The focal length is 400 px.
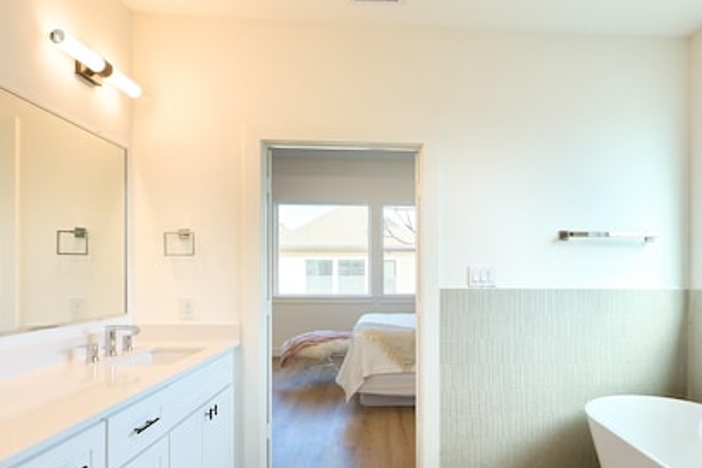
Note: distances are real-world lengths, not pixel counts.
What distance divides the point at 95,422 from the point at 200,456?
0.74 meters

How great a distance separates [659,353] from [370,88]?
2.28m

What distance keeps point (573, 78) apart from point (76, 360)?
114 inches

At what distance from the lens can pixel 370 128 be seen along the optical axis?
226 cm

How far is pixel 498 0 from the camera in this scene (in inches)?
81.1

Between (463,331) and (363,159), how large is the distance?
3.98 metres

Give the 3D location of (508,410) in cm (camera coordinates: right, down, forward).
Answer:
(91, 101, 205)

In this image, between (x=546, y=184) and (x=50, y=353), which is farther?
(x=546, y=184)

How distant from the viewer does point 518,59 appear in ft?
7.44

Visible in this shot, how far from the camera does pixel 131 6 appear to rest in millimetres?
2425

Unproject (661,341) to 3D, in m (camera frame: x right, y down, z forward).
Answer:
(1.85, 0.63, 2.01)

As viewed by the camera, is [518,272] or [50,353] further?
[518,272]

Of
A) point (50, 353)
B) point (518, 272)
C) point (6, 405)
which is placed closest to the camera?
point (6, 405)

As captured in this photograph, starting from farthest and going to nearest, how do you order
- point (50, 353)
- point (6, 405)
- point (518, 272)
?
point (518, 272) → point (50, 353) → point (6, 405)

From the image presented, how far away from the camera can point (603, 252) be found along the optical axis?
6.90 feet

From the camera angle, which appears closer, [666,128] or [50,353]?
[50,353]

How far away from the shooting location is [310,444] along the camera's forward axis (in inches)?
109

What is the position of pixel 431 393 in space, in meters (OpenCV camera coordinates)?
(0.47, 0.90, 2.09)

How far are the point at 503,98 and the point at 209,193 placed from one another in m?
1.73

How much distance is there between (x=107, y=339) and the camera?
196 centimetres

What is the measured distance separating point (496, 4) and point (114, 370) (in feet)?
8.10

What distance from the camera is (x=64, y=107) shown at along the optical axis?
2.01 m

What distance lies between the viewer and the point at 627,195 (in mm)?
2123
